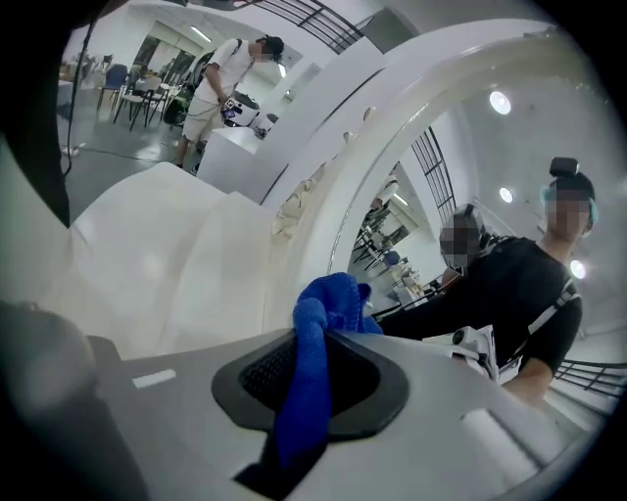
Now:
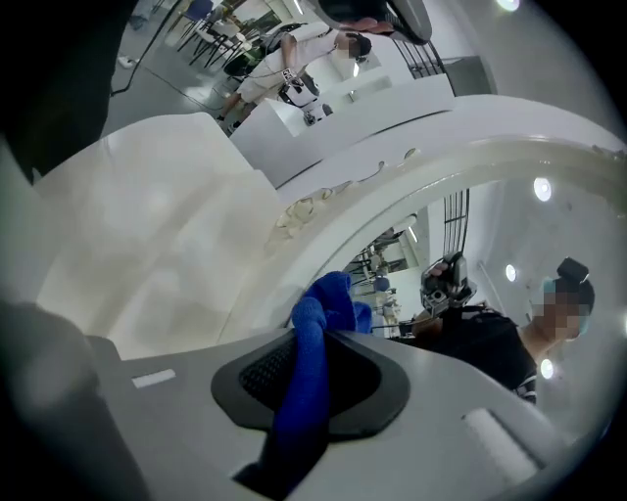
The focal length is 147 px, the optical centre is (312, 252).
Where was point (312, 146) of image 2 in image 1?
[274, 155]
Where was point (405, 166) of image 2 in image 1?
[367, 130]
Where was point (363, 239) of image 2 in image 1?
[357, 214]
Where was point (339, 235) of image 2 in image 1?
[335, 214]
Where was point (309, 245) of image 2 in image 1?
[310, 234]
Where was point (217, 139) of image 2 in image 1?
[183, 179]
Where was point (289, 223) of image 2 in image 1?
[284, 225]
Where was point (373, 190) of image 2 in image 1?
[348, 161]
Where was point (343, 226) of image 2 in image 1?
[335, 204]
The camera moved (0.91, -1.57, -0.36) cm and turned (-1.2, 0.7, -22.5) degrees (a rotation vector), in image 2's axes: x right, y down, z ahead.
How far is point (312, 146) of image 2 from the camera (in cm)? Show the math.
Same point in image 1: (274, 155)
Lens distortion: too large to triangulate
Depth by eye ≈ 93.9 cm
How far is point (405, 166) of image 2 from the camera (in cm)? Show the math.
Same point in image 1: (367, 130)
Lens distortion: too large to triangulate
Depth by eye ≈ 17.7 cm
